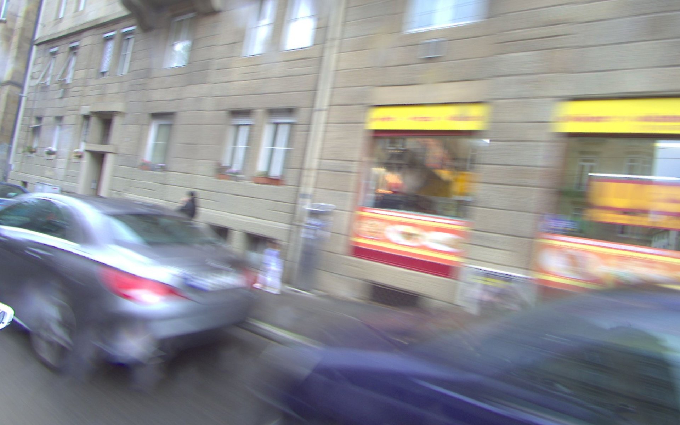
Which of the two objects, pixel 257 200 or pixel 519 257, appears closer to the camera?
pixel 519 257

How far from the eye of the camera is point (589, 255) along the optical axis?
5.20m

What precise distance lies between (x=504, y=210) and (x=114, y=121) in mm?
12810

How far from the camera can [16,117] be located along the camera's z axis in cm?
1948

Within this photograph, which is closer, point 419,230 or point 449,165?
point 419,230

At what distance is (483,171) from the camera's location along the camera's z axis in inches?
230

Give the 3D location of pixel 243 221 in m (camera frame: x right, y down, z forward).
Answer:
(-2.40, -0.02, 8.58)

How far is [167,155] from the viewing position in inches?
417

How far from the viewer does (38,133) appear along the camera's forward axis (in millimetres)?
16723

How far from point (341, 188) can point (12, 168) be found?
22.2 meters

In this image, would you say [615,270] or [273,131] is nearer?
[615,270]

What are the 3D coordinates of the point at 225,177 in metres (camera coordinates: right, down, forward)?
(-3.05, -1.14, 9.21)

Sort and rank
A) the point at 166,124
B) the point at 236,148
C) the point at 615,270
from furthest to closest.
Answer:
the point at 166,124
the point at 236,148
the point at 615,270

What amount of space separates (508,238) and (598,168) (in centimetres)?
553

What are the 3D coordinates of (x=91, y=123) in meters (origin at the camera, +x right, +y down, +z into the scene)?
(-9.29, -3.51, 13.01)

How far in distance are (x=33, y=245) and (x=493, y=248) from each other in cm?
581

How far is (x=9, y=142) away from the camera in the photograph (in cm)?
1935

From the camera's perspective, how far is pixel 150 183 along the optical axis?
432 inches

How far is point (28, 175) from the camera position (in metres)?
16.1

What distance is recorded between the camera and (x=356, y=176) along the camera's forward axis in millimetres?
7093

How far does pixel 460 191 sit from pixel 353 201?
6.04 meters

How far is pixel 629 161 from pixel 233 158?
9.89m

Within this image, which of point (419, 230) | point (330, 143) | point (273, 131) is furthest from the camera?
point (273, 131)
